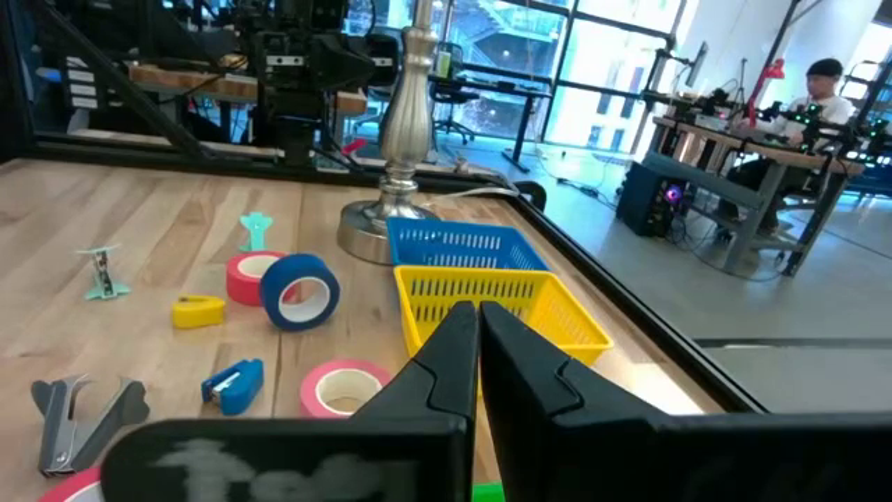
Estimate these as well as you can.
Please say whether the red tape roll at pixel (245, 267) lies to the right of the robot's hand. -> Nope
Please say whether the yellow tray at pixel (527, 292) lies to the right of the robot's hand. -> Yep
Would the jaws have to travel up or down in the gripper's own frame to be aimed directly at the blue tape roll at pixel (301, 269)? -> Down
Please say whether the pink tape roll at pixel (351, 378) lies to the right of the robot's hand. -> Nope
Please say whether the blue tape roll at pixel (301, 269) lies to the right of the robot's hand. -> Nope
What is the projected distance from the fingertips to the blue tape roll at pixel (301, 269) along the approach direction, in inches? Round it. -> Approx. 9in
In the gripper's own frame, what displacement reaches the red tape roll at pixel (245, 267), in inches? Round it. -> Left: 8in, then down: 4in, then forward: 12in
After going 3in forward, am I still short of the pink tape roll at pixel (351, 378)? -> Yep
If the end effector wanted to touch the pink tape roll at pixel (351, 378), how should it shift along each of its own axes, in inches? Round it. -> Left: 3in, then down: 5in, then forward: 6in
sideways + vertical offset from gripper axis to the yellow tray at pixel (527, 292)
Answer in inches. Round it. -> Right: 3in, then down: 5in
